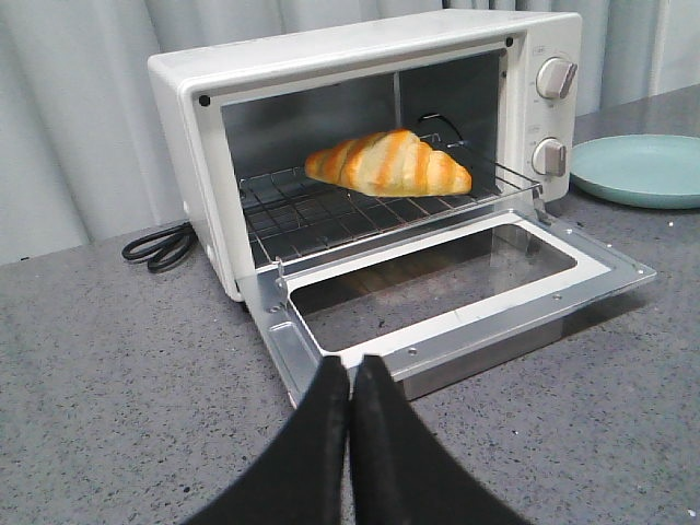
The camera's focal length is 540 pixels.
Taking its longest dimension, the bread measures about 14.1 centimetres.
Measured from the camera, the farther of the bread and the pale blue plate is the pale blue plate.
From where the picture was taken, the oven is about 47.7 centimetres away.
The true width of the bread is 5.7 centimetres.
